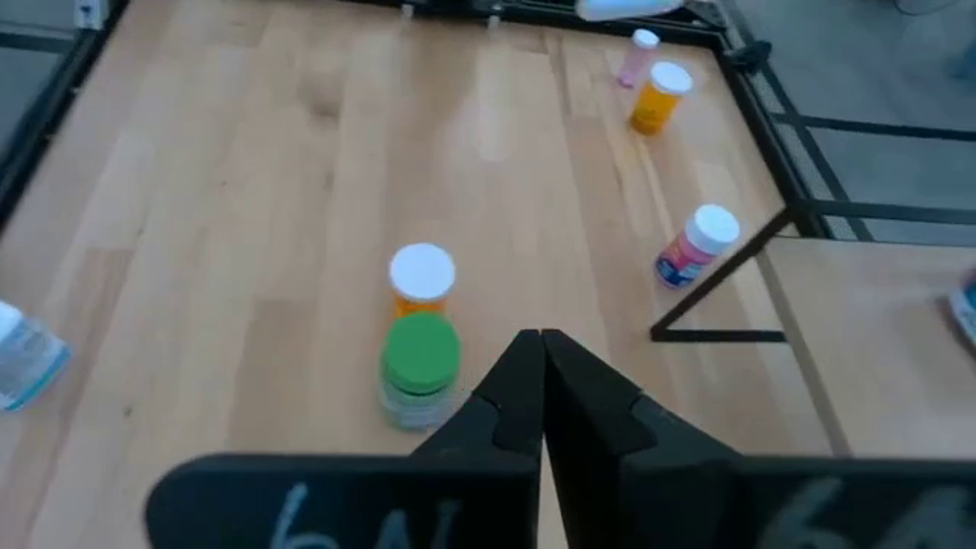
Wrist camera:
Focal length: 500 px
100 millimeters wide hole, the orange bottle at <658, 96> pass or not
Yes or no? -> yes
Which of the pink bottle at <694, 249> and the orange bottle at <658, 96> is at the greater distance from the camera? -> orange bottle
